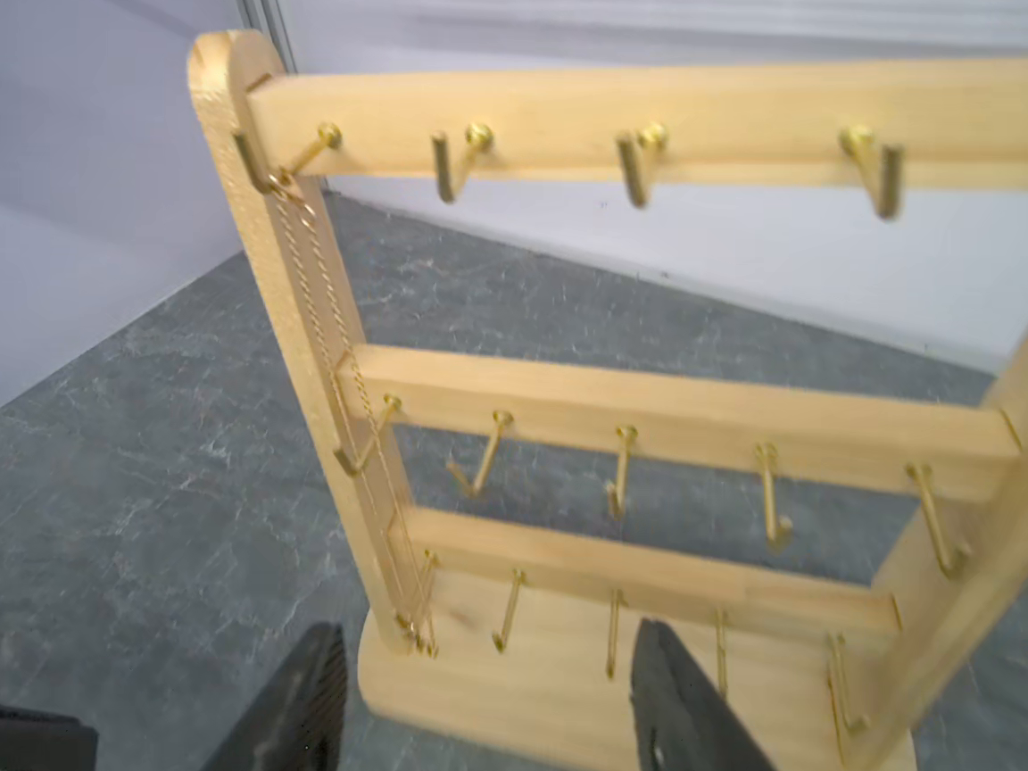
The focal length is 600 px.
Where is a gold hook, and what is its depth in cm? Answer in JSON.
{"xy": [880, 162], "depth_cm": 10.8}
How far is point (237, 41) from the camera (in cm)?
15.0
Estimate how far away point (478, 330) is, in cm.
51.2
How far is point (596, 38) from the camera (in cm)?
48.8
